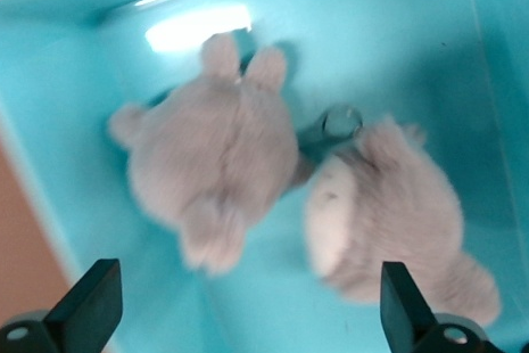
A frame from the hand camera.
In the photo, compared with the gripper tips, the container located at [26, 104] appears higher.
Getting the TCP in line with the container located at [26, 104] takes 10.5 centimeters left and 6.6 centimeters up.
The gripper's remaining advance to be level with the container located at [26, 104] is 4.1 centimeters.
